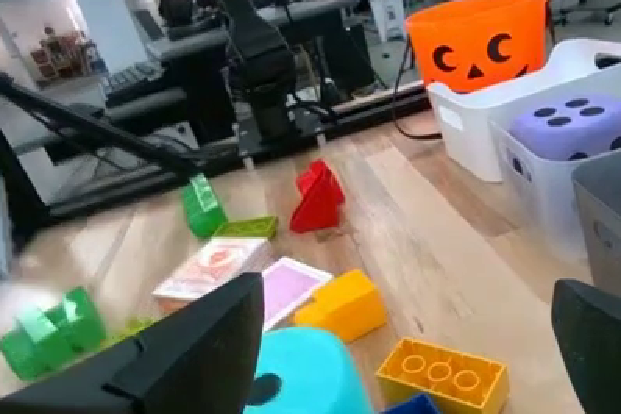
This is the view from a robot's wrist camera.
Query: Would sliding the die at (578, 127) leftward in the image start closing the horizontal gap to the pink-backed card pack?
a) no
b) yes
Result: b) yes
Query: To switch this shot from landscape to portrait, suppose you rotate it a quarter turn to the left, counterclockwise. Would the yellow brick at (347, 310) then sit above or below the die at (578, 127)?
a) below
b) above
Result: a) below
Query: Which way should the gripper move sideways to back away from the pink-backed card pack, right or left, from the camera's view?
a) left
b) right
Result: b) right
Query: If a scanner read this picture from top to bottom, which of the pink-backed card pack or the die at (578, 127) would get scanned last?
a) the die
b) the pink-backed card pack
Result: b) the pink-backed card pack
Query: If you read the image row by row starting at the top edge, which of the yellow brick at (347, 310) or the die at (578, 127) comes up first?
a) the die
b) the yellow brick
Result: a) the die
